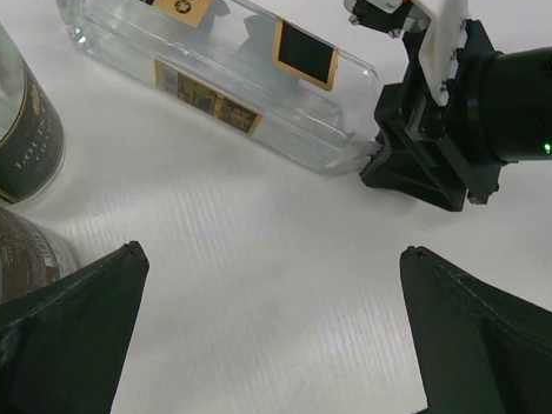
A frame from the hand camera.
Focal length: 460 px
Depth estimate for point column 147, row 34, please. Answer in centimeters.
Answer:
28.4 cm
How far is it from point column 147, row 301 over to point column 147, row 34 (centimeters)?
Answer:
16.9 cm
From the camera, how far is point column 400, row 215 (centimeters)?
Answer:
35.4 cm
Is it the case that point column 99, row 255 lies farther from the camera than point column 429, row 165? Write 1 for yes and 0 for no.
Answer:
1
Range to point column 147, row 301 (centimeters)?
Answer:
30.3 cm
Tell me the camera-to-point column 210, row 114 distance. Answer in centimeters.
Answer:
32.7 cm
